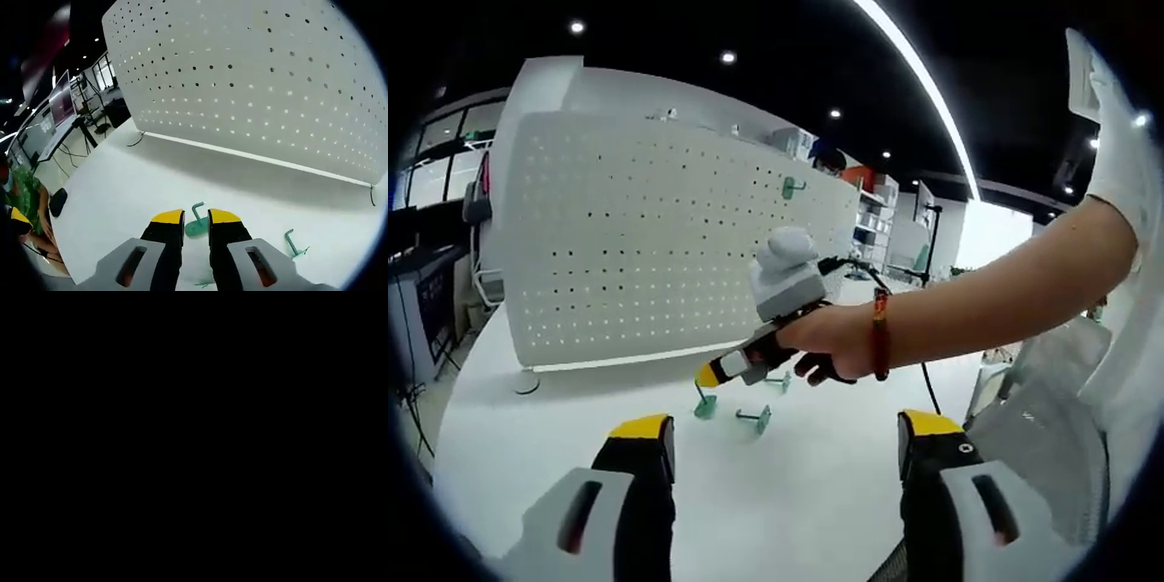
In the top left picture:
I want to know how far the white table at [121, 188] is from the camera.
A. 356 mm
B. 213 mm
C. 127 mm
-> B
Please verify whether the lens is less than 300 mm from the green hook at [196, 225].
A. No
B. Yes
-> B
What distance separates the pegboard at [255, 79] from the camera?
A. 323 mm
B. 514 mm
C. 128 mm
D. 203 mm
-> C
